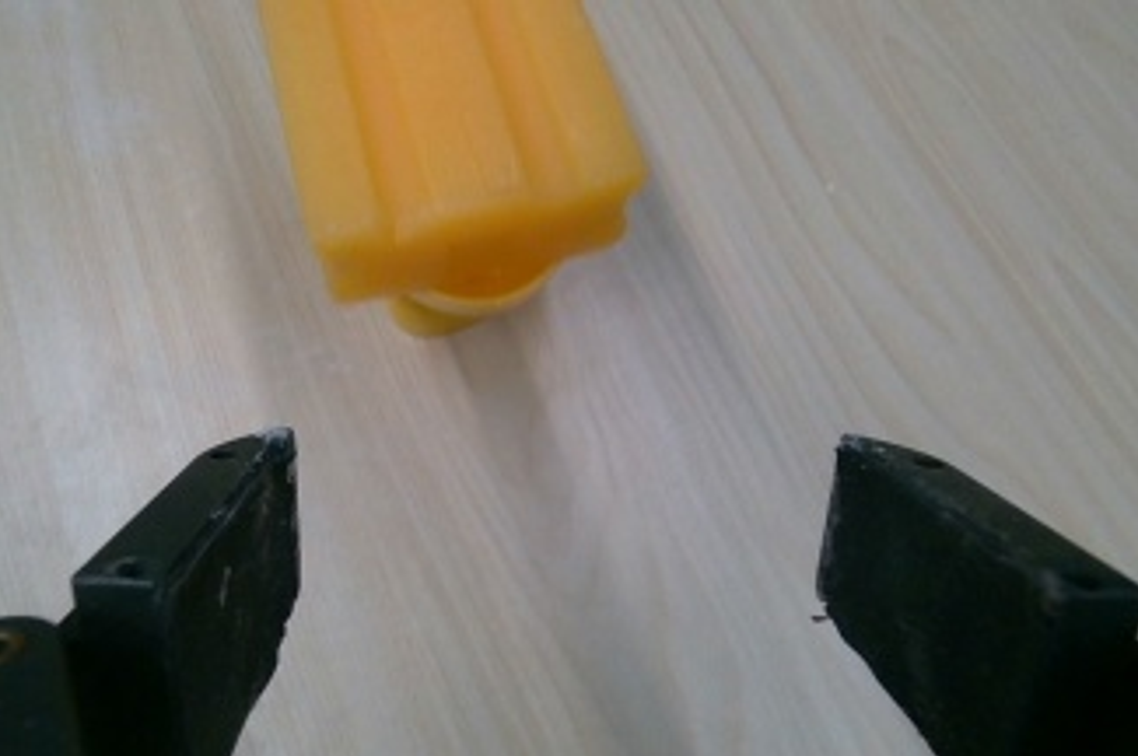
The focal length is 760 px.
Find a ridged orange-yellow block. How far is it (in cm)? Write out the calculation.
Position in the image: (467, 166)
Endpoints: (295, 179), (620, 111)
Apparent size = √((620 - 295)² + (179 - 111)²) = 332 px
Actual size ≈ 7.0 cm
Depth = focal length × actual size / apparent size = 760 × 7.0 / 332 = 16.0 cm
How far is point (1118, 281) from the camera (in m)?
0.248
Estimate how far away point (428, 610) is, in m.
0.212
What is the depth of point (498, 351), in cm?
23.6
